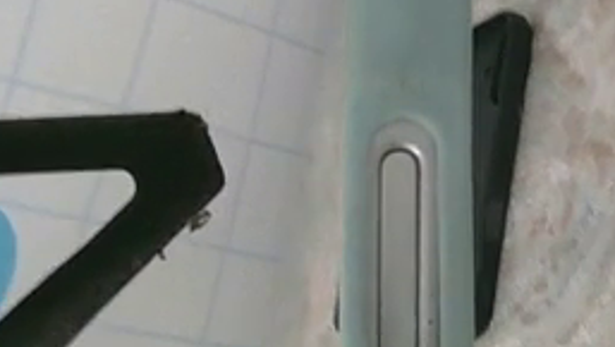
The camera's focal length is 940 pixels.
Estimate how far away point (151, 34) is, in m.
0.697
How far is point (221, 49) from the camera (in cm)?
71.8
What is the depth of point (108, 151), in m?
0.164
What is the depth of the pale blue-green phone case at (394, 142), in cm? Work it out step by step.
Physical span ≈ 1.0 cm
Opposite edges: (344, 142), (469, 144)
Apparent span = sqrt((469 - 344)^2 + (144 - 142)^2) = 125 px
Depth = focal length * physical span / apparent span = 940 * 1.0 / 125 = 7.5 cm
